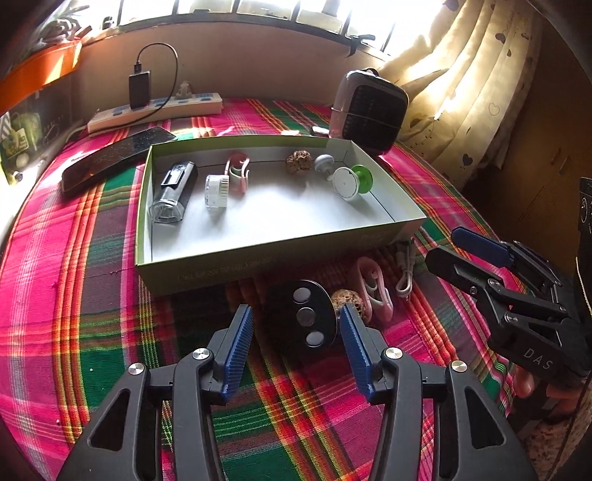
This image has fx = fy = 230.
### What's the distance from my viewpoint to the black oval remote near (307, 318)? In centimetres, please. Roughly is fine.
12 centimetres

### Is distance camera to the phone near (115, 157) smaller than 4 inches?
Nope

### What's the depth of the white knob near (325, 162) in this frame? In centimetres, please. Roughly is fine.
24 centimetres

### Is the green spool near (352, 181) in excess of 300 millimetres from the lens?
Nope

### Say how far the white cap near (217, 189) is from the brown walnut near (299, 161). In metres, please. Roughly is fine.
0.10 metres

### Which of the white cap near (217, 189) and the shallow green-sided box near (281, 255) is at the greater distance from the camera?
The white cap

